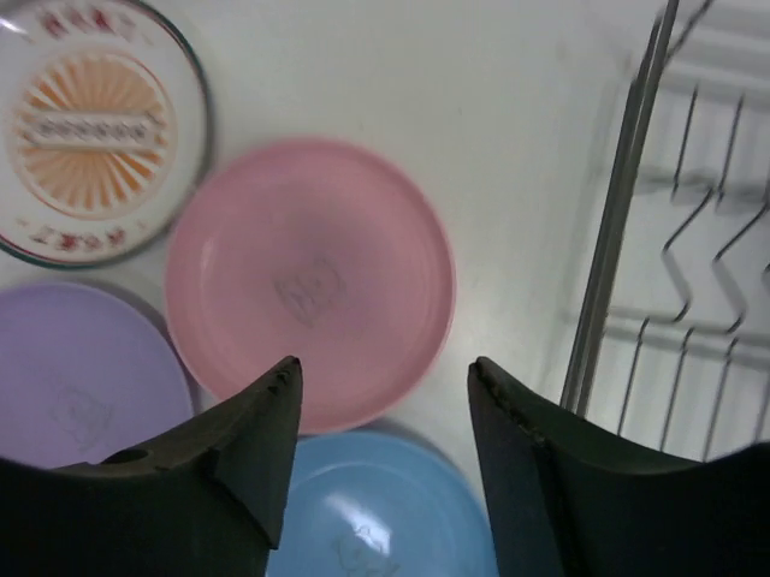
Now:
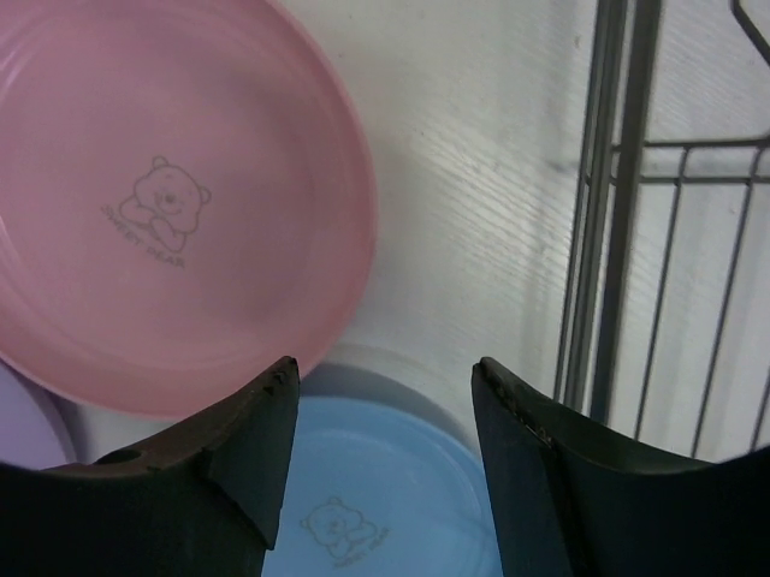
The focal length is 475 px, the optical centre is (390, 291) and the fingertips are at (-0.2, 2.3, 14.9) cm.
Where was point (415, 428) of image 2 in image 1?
[434, 467]
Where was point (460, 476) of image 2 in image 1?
[467, 520]
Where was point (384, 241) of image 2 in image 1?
[448, 341]
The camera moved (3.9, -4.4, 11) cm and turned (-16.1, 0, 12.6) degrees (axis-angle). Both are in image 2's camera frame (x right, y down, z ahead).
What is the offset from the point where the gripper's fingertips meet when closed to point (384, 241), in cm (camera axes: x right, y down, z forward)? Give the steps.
Same point in image 1: (448, 341)
Lens distortion: small
Corrected for the turn = (448, 341) rotated by (16.1, 0, -12.6) degrees = (444, 193)
Shift in x = 444 - 384 = 60 px
Pixels from centre = 444 - 390 = 54 px
Depth = (focal length * move right - pixels from centre * move ahead) / shift = (475 * 3.9 - 54 * 11) / 60 = (1852.5 - 594) / 60 = 1258.5 / 60 = 21.0 cm
Right of the camera = (x - centre x) * depth / focal length = (384 - 390) * 21.0 / 475 = -0.3 cm
Down from the camera = (y - centre y) * depth / focal length = (241 - 291) * 21.0 / 475 = -2.2 cm
Offset = (right, down, depth) - fingertips = (-0.3, -2.2, 21.0) - (-0.2, 2.3, 14.9) = (-0.1, -4.5, 6.1) cm
Between the fingers? no
